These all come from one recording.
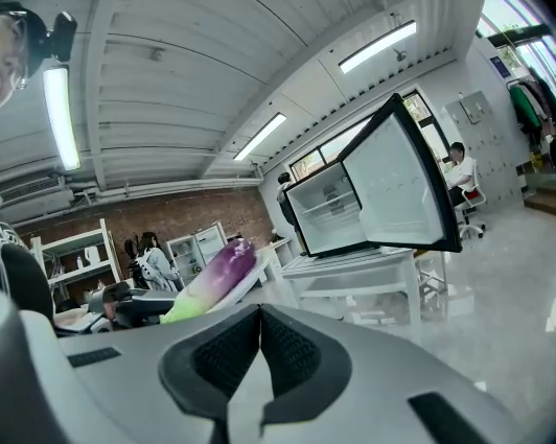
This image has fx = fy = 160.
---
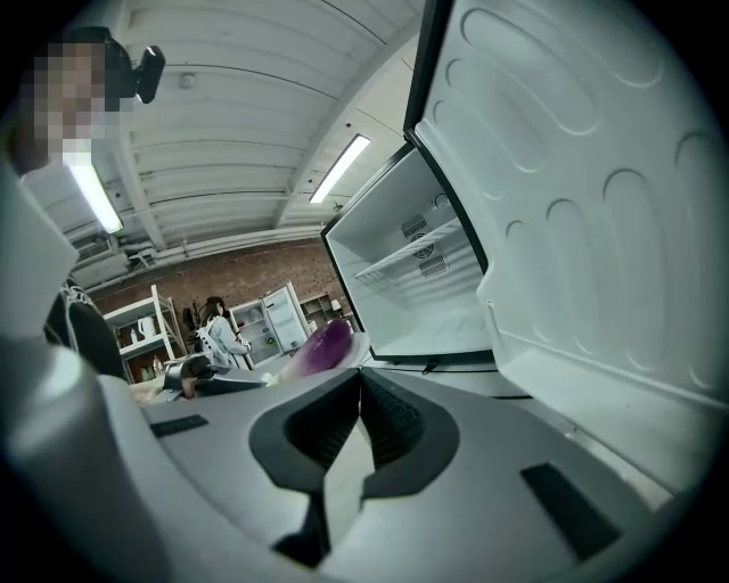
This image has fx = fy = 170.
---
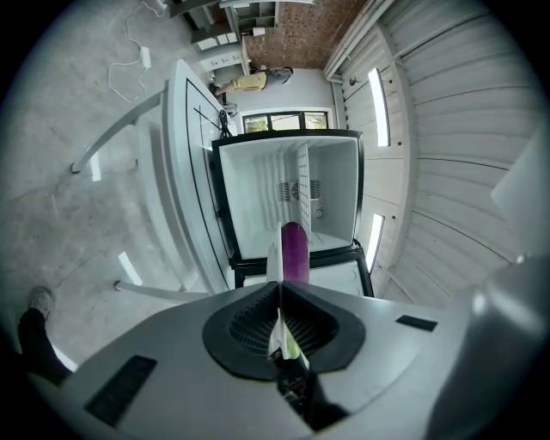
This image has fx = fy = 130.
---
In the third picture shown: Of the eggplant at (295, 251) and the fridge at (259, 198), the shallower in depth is the eggplant.
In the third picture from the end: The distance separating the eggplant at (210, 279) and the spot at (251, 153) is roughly 13 ft.
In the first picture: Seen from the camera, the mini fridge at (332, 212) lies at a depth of 3 ft.
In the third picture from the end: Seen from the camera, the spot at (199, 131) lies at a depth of 7 ft.
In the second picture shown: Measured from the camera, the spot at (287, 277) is 10 ft away.
